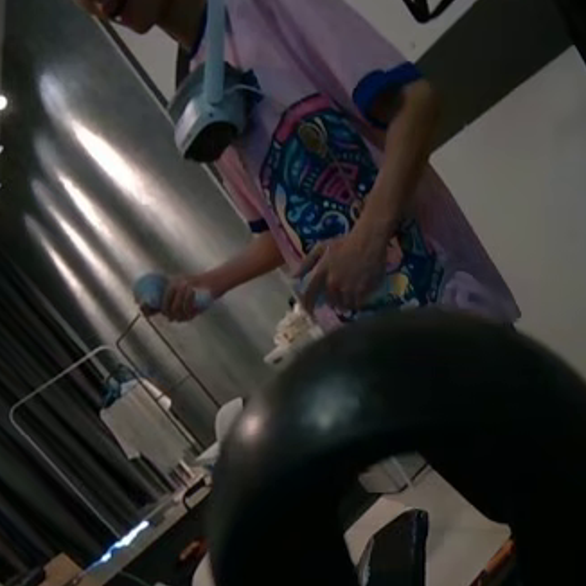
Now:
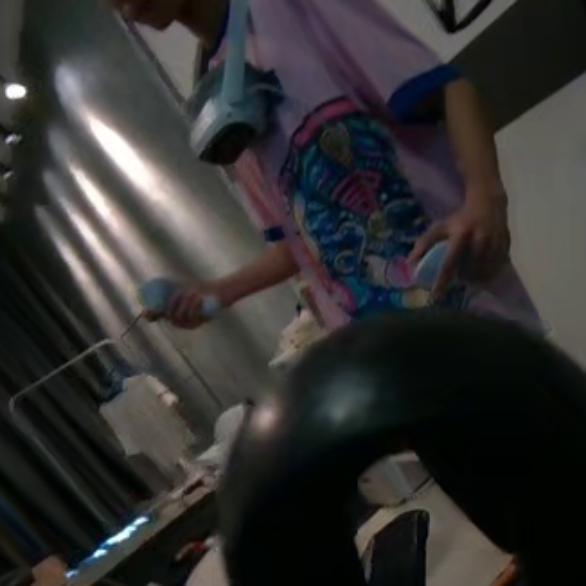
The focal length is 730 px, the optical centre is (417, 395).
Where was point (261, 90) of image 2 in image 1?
[240, 90]
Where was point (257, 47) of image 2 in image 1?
[235, 48]
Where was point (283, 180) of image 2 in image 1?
[264, 175]
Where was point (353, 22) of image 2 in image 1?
[326, 17]
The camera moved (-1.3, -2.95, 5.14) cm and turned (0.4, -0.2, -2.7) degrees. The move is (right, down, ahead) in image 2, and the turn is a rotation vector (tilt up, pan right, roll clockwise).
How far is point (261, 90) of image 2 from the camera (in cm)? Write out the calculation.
In image 1: (240, 90)
Lens distortion: small
Corrected for the turn = (240, 90) rotated by (-0.4, 0.2, 2.7) degrees = (258, 88)
Shift in x = 258 − 261 = -3 px, too small to triangulate
Depth by eye ≈ 98.4 cm
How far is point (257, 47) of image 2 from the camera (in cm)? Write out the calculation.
In image 1: (235, 48)
Lens distortion: small
Corrected for the turn = (235, 48) rotated by (-0.4, 0.2, 2.7) degrees = (255, 46)
Shift in x = 255 − 257 = -2 px, too small to triangulate
Depth by eye ≈ 98.8 cm
